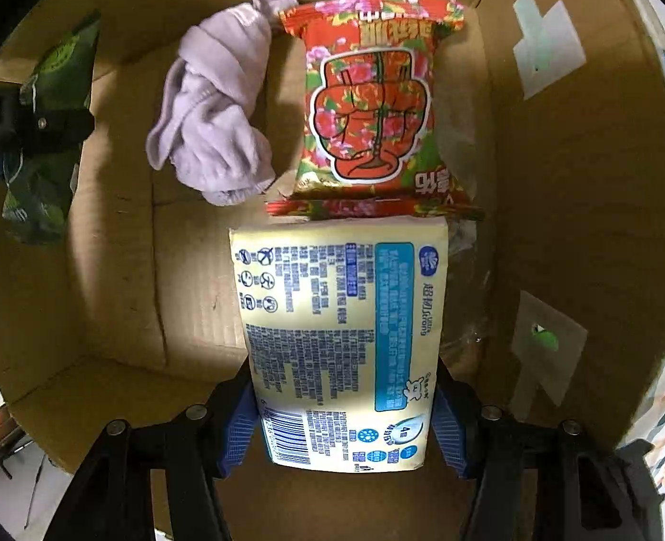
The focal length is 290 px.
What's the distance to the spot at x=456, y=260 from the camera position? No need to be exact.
Around 13 cm.
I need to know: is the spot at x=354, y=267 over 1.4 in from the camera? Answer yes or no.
Yes.
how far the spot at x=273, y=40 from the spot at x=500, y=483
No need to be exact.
Approximately 19 cm.
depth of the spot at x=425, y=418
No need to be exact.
About 9 cm.
